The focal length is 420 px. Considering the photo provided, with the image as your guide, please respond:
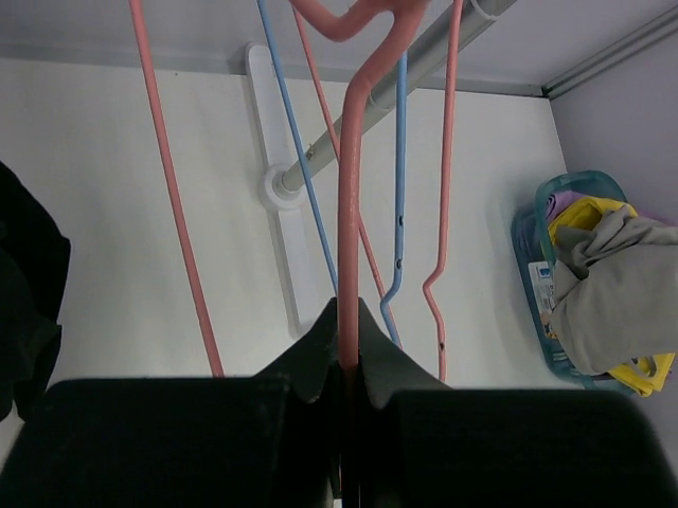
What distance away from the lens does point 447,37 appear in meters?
0.222

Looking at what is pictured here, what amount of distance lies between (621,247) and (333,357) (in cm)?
62.9

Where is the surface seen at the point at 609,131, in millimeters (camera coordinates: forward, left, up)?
(777, -503, 233)

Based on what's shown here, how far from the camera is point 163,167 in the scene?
465 millimetres

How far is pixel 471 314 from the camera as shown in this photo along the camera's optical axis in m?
0.633

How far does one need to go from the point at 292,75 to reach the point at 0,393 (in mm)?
479

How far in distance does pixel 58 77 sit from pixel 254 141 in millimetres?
213

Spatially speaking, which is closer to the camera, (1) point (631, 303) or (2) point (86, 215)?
(2) point (86, 215)

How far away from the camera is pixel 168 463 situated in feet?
0.098

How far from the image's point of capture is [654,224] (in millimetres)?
597

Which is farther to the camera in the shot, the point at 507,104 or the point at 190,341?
the point at 507,104

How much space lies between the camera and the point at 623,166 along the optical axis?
76.6cm

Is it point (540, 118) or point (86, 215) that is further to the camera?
point (540, 118)

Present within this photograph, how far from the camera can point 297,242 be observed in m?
0.504

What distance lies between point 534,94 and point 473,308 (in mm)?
476

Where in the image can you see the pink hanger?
[350, 212]

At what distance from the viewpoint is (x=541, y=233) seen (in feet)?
2.037

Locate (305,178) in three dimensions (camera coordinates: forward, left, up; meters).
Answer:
(0.439, 0.041, 0.081)
